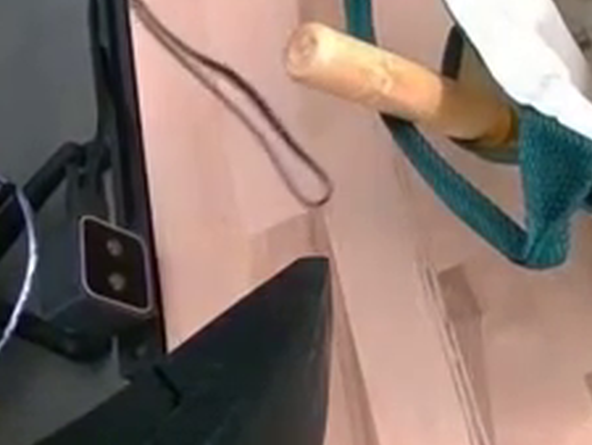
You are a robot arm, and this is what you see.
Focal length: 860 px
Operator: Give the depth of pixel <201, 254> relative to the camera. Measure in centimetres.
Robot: 44.3 centimetres
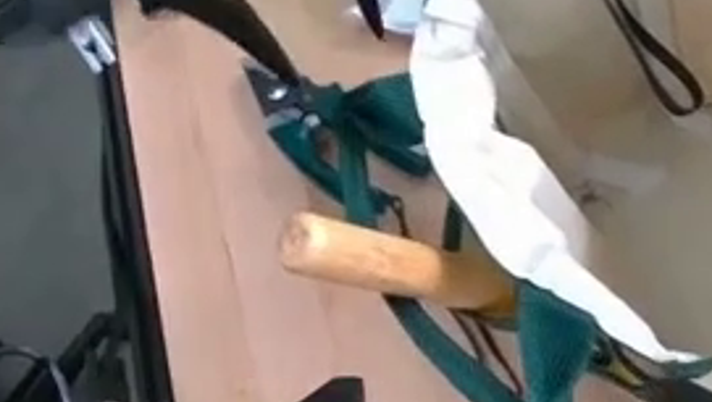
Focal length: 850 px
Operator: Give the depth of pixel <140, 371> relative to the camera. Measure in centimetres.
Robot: 47.0 centimetres
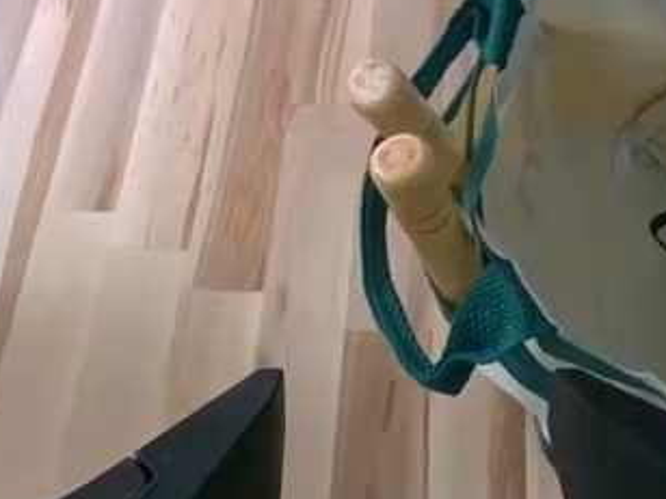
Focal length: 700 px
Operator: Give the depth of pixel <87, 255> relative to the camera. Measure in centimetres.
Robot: 39.0 centimetres
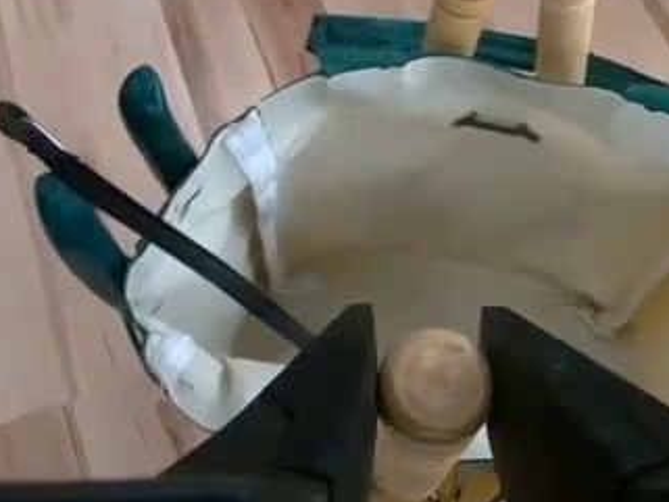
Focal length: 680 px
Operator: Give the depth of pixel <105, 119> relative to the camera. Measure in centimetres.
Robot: 36.8 centimetres
